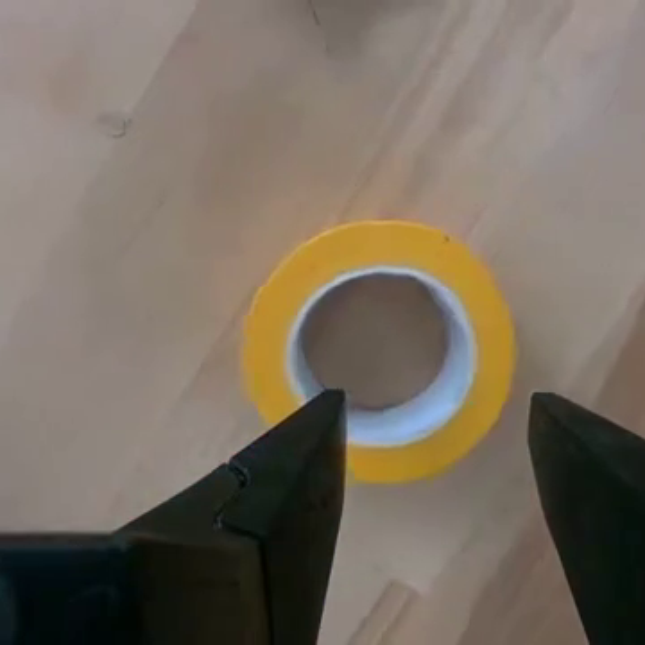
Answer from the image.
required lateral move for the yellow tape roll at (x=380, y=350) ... left
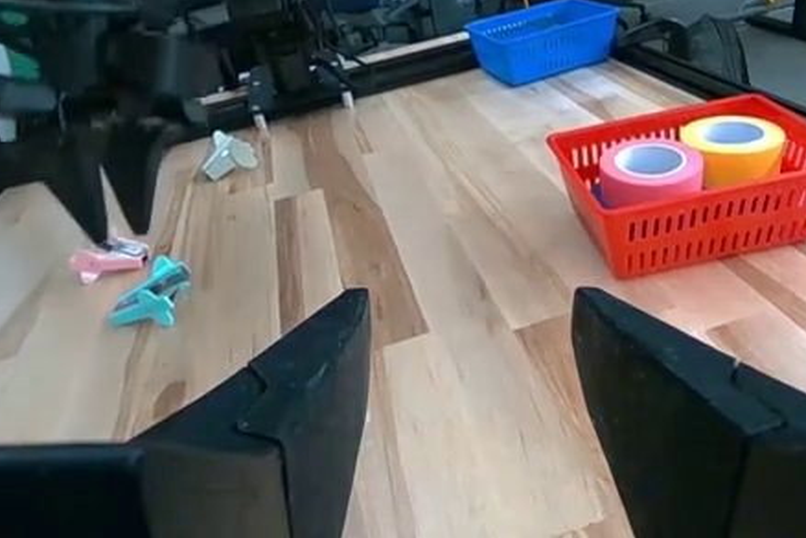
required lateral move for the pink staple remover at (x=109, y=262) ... left
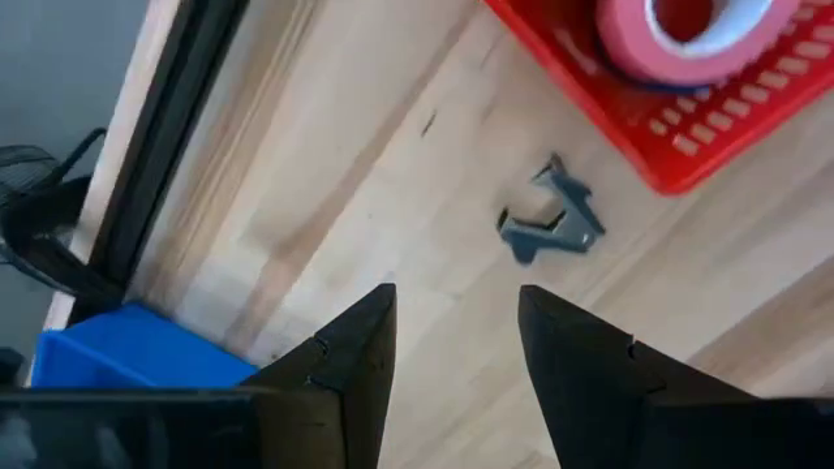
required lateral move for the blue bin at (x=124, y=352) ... left
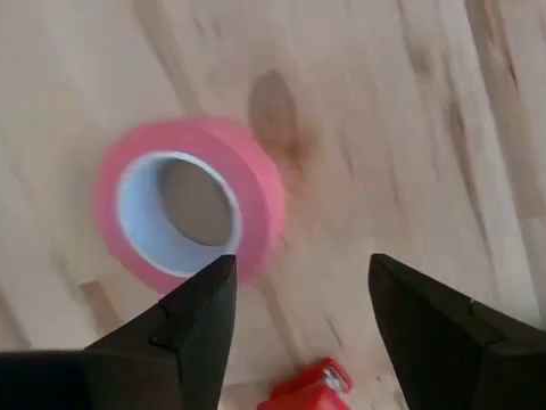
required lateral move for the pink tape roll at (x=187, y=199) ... left
